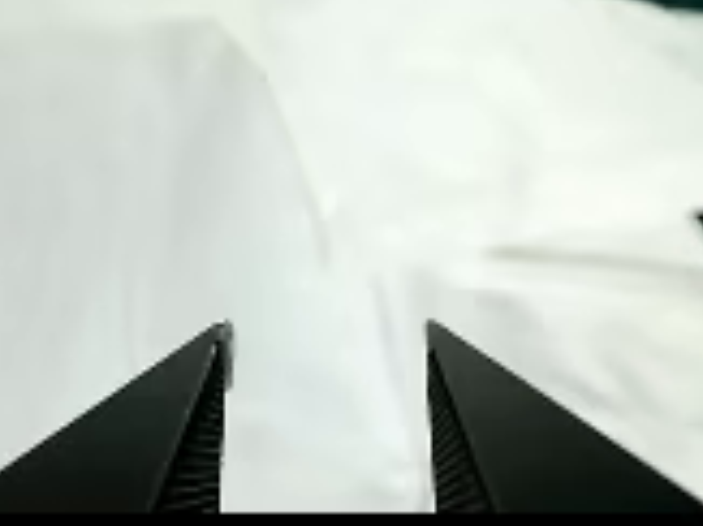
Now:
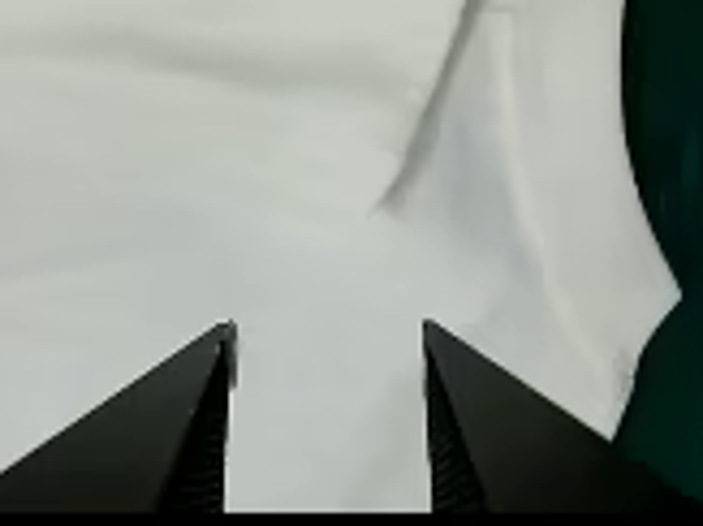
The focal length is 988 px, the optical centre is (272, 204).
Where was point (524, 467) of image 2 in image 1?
on the gripper
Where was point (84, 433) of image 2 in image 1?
on the gripper
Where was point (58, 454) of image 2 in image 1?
on the gripper
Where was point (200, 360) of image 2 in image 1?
on the gripper
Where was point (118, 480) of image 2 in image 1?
on the gripper
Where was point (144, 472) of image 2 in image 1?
on the gripper
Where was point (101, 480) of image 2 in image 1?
on the gripper
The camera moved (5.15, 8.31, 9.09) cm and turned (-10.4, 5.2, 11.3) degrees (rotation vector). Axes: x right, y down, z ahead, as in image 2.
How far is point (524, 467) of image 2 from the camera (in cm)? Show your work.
In image 1: it moves with the camera, so can't triangulate
Depth by eye ~ 12.2 cm
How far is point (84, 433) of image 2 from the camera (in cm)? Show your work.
In image 1: it moves with the camera, so can't triangulate
Depth by eye ~ 12.2 cm
